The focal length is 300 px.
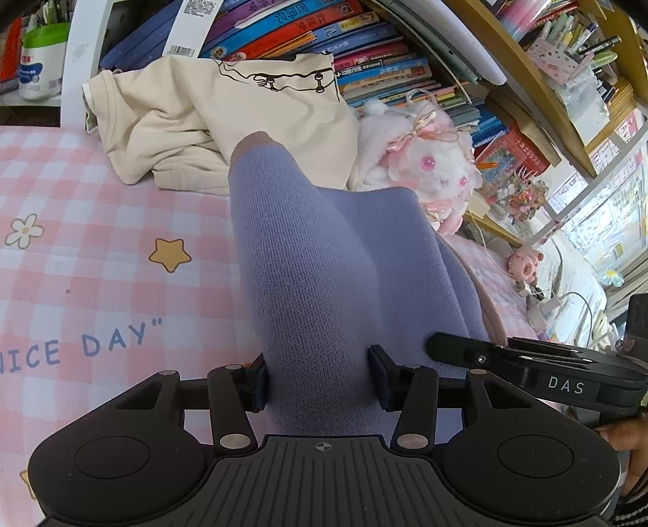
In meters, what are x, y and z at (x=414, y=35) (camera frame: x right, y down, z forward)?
(0.112, -0.304, 0.273)

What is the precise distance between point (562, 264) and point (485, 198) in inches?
30.45

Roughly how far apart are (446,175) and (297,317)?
30.5 centimetres

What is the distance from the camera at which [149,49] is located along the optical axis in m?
0.229

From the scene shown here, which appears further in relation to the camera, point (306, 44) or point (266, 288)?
point (306, 44)

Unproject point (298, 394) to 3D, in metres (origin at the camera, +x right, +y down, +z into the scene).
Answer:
(-0.010, 0.044, 0.110)

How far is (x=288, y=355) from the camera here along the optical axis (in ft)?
0.370

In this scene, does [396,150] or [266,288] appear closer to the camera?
[266,288]

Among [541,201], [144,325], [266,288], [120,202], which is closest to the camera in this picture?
[266,288]

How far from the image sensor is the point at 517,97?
17.15 inches

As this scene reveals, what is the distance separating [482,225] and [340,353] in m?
0.575

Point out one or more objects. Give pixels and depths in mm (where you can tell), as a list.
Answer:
- crumpled cream T-shirt (227, 122): 262 mm
- lilac knit garment (324, 260)
- pink checked bed sheet (101, 251): 188 mm

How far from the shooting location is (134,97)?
0.205m

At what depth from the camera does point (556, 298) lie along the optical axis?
0.491m

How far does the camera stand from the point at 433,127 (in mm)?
307

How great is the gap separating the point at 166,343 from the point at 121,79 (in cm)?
25.2

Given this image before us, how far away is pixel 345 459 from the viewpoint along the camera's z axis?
0.055 meters

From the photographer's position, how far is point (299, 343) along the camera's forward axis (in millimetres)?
114
